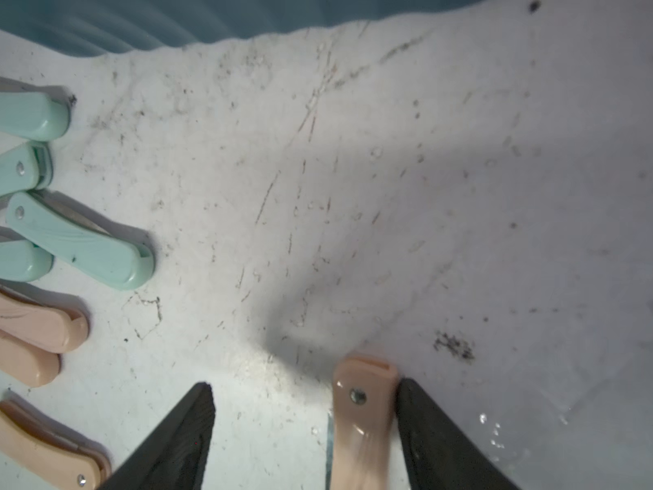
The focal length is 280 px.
The gap from the gripper tips to the peach pink fruit knife at (x=363, y=415) is around 0.021 m.
